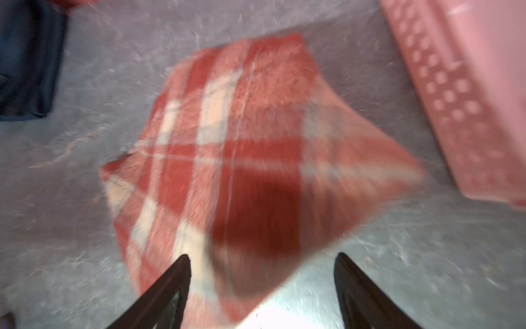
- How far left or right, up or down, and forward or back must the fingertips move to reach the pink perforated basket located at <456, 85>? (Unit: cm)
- Right: 13.7 centimeters / up: 7.3 centimeters / forward: 7.2 centimeters.
